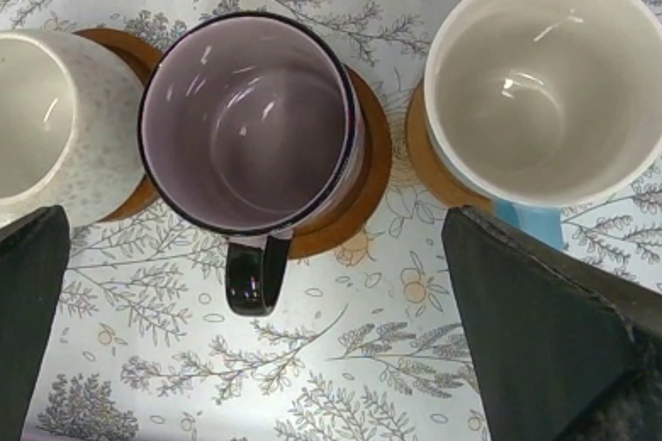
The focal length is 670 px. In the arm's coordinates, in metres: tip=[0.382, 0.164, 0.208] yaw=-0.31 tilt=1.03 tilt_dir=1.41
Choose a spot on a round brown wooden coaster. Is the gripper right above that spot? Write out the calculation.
Round brown wooden coaster: at (342, 226)
Going straight down, the gripper lands at: (352, 226)
Error right in the picture ≈ -0.004 m
Error up in the picture ≈ 0.001 m
Picture right, in the arm's axes = (cos(yaw), sin(yaw)) = (cos(-0.31), sin(-0.31)) = (0.952, -0.305)
Picture up, in the arm's axes = (-sin(yaw), cos(yaw)) = (0.305, 0.952)
Move = error right × picture right + error up × picture up = -0.004 × (0.952, -0.305) + 0.001 × (0.305, 0.952) = (-0.004, 0.002) m
Goal = tip + move = (0.382, 0.164) + (-0.004, 0.002) = (0.378, 0.166) m
Length of the move = √((-0.004)² + 0.002²) = 0.004 m
Lined up (within 0.02 m)? 0.004 < 0.02, so yes
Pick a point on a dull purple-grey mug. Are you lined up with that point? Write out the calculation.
Dull purple-grey mug: at (250, 116)
Going straight down, the gripper lands at: (352, 226)
Error right in the picture ≈ -0.051 m
Error up in the picture ≈ 0.057 m
Picture right, in the arm's axes = (cos(yaw), sin(yaw)) = (cos(-0.31), sin(-0.31)) = (0.952, -0.305)
Picture up, in the arm's axes = (-sin(yaw), cos(yaw)) = (0.305, 0.952)
Move = error right × picture right + error up × picture up = -0.051 × (0.952, -0.305) + 0.057 × (0.305, 0.952) = (-0.031, 0.070) m
Goal = tip + move = (0.382, 0.164) + (-0.031, 0.070) = (0.351, 0.234) m
Length of the move = √((-0.031)² + 0.070²) = 0.077 m
Lined up (within 0.02 m)? 0.077 ≥ 0.02, so no
